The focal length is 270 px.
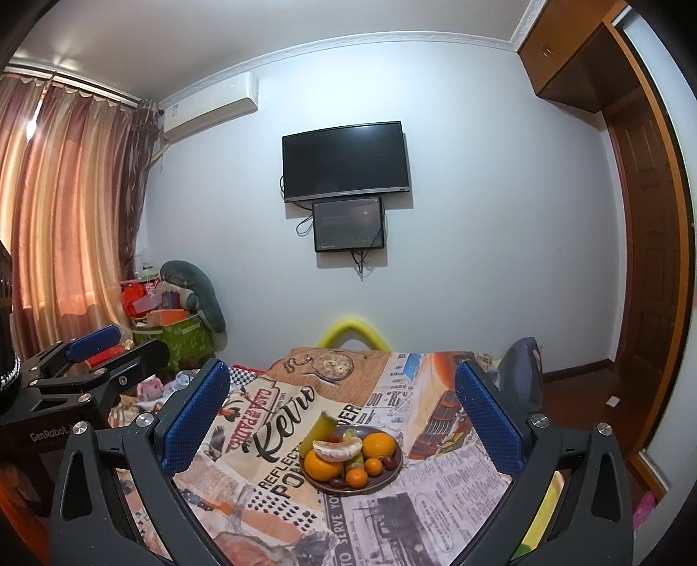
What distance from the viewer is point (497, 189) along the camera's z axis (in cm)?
133.5

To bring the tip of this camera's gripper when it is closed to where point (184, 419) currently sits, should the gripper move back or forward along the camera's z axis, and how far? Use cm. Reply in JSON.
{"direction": "back", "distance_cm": 5.4}

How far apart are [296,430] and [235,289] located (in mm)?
1358

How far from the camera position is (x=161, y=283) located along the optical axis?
165.1cm

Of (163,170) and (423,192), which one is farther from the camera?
(163,170)

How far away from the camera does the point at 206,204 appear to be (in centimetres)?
168.3

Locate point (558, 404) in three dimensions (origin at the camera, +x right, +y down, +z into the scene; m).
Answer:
(1.368, 0.731, 1.159)

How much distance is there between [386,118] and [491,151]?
677 millimetres

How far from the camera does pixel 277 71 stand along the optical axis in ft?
4.739

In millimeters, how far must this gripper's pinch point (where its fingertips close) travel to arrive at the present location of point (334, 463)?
361

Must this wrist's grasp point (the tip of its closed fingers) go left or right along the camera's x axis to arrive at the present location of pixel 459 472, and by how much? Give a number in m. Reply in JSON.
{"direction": "right", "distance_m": 0.213}

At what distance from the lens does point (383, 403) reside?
638mm

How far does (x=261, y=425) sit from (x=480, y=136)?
1.791 meters

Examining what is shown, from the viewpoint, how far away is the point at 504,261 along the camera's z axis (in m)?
1.391

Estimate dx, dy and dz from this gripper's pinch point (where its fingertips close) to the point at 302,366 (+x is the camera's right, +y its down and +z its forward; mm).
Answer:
(-119, 203, 669)

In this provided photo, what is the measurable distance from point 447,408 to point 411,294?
3.293 feet

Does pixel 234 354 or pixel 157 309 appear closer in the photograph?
pixel 157 309

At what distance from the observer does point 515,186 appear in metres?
1.306

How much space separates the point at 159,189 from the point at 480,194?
2.372 metres

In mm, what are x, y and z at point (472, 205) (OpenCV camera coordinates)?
(768, -482, 1382)

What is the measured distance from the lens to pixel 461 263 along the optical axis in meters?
1.445

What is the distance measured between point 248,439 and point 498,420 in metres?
0.536

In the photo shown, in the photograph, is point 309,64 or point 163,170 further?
point 163,170

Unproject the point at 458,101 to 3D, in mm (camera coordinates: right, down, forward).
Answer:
(748, -1181, 1282)

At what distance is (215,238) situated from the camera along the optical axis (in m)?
1.700
